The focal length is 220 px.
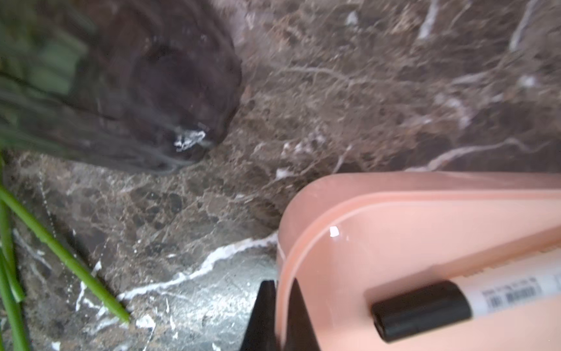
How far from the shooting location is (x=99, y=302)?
157 millimetres

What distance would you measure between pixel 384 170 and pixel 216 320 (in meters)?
0.150

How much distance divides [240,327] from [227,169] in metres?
0.101

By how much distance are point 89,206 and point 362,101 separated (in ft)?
0.679

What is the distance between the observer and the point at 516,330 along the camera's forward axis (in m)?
0.135

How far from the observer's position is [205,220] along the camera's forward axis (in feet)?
0.500

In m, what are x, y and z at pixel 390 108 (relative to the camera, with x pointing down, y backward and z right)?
(-0.041, -0.144, 0.072)

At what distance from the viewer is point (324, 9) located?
5.69 inches

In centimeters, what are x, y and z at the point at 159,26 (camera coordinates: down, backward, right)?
(-4.6, -6.9, -4.0)

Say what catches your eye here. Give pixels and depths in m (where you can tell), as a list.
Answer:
- peach tray [402, 226]
- black-capped marker [453, 304]: 0.118 m

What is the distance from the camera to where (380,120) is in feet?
0.476

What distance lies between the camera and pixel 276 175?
150mm

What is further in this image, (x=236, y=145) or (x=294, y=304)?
(x=236, y=145)

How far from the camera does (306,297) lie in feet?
0.380

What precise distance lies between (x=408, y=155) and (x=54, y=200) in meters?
0.256

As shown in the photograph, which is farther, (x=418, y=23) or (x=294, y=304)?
(x=418, y=23)

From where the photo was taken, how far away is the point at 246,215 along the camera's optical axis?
0.151 meters

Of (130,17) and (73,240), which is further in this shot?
(73,240)
